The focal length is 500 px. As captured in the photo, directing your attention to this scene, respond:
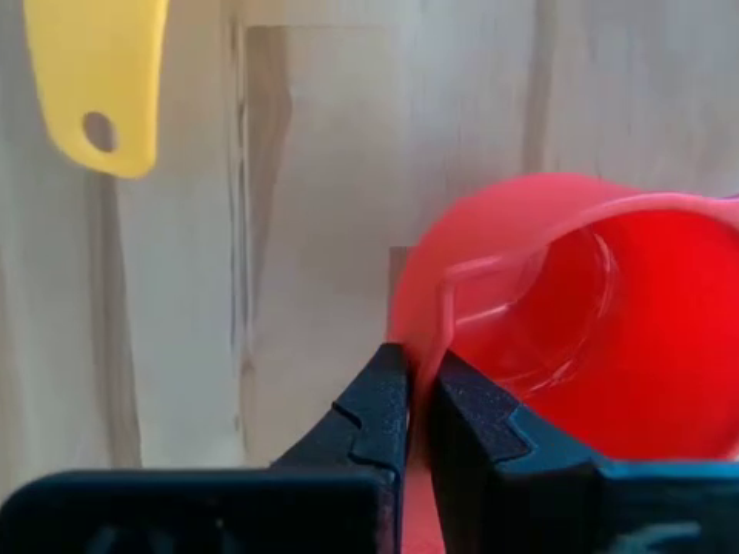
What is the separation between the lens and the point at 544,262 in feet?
0.471

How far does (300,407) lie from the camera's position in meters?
0.171

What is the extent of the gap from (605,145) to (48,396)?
0.204m

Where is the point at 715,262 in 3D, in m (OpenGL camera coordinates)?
(0.078, 0.003, -0.113)

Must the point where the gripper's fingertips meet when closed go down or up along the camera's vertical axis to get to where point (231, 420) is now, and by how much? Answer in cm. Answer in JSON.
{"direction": "down", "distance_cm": 3.1}

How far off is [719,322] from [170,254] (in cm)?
15.5

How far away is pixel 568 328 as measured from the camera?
0.464 ft

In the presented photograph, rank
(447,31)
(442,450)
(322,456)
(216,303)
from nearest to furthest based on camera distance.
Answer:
(322,456), (442,450), (447,31), (216,303)

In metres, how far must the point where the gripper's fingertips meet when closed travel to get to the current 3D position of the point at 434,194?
0.061

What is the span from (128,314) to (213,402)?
4.2cm

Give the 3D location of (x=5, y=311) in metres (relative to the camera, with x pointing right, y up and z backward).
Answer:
(-0.127, -0.012, -0.172)

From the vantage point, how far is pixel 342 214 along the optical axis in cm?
15.5

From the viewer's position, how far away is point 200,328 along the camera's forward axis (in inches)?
6.59

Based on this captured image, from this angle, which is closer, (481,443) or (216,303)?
(481,443)

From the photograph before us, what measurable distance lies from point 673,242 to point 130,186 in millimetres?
155

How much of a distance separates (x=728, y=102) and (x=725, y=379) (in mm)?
77

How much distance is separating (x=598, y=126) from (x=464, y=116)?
3.8 centimetres

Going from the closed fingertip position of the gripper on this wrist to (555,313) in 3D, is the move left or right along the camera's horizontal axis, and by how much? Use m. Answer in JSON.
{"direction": "right", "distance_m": 0.043}

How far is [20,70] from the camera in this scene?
0.153 metres

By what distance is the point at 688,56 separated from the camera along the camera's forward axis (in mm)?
137

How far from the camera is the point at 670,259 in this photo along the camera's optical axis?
0.121m

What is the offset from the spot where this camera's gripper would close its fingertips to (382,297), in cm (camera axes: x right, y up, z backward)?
(-0.6, 1.2, -5.1)

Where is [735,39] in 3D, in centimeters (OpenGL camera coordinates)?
(9.9, 6.4, -13.5)

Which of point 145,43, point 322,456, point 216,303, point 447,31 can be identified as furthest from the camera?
point 216,303

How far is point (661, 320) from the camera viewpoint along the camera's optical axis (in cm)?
12.7

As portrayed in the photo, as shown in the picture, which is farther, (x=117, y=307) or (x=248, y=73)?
(x=117, y=307)
